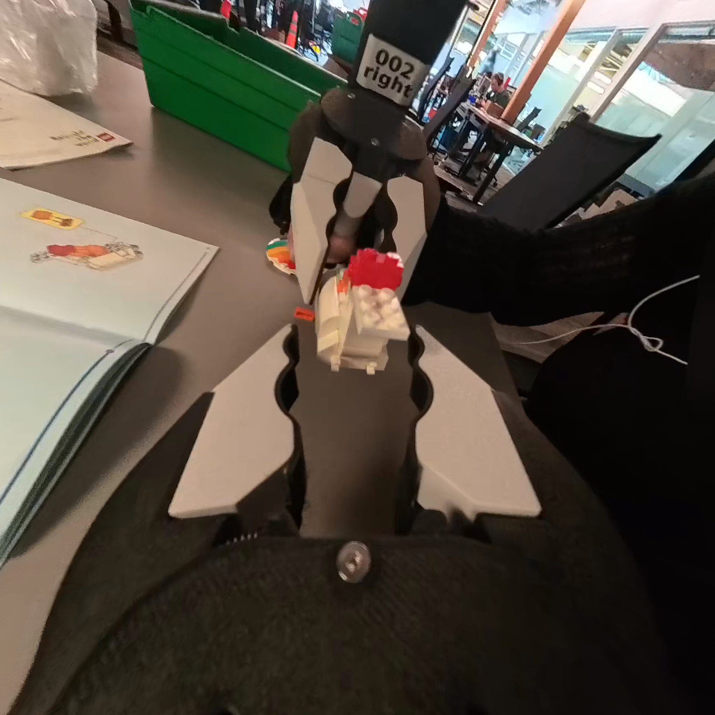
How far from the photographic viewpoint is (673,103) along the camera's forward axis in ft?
12.765

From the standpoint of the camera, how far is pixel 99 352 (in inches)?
6.01

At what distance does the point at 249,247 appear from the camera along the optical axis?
290 mm

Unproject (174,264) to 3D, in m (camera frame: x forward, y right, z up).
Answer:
(0.239, -0.146, 0.074)

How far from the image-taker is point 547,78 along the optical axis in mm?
4912

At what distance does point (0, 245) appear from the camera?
0.193 metres

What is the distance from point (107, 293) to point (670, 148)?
237.89 inches

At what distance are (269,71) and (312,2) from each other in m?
6.293

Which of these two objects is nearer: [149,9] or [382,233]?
[382,233]

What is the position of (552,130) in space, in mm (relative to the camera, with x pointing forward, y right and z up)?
(4841, 3140, 3663)

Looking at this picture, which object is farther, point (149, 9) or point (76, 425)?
point (149, 9)

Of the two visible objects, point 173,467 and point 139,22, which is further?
point 139,22

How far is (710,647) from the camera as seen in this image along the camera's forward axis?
0.164m

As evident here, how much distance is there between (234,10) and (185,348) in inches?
159.89

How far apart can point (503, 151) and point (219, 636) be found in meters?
4.605

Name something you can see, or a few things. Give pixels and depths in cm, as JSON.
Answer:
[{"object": "open instruction booklet", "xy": [77, 309], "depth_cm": 18.4}, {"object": "model", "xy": [359, 325], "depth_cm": 9.6}]

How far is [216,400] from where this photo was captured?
0.089m

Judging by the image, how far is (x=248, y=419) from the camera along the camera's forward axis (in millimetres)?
83
